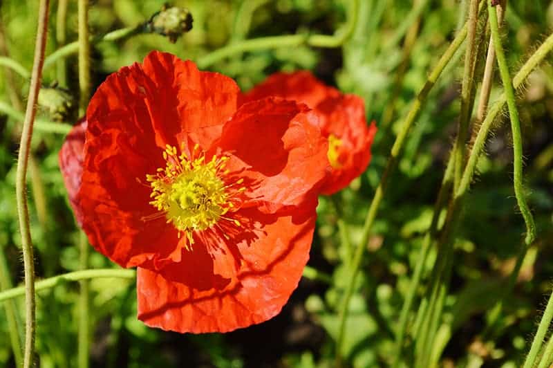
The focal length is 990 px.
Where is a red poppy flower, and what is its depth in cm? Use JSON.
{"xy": [199, 192], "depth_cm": 30.1}
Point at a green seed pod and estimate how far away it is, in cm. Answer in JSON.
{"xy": [171, 22], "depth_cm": 28.4}
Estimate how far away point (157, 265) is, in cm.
27.6
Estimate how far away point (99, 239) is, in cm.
26.9
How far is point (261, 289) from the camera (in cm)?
28.3
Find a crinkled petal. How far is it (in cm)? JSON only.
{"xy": [141, 146], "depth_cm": 29.0}
